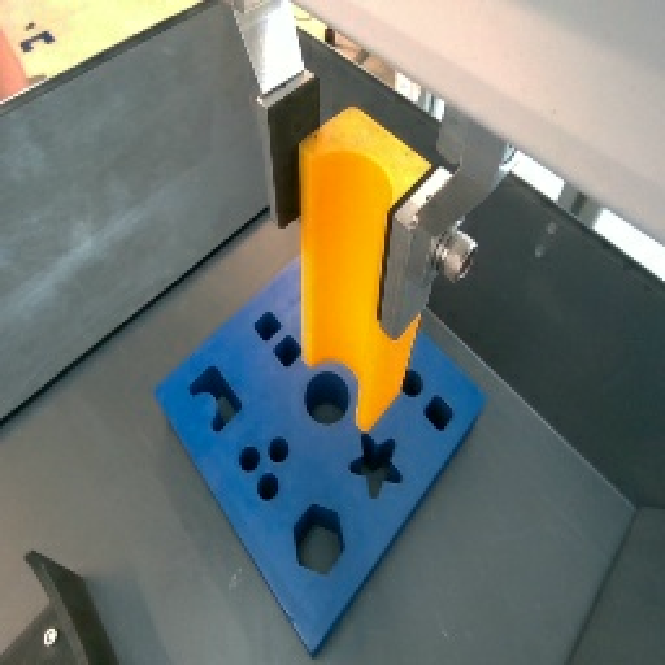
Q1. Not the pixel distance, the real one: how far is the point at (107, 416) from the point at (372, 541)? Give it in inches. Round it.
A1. roughly 12 inches

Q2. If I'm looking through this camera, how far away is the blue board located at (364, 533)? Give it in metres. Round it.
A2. Close to 0.33 metres.

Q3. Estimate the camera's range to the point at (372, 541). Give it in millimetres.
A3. Roughly 330 millimetres.

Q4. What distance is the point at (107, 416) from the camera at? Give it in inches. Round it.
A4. Roughly 17 inches from the viewpoint.

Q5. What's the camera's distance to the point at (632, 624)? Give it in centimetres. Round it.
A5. Maybe 32 centimetres.

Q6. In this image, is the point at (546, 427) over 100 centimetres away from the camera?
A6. no

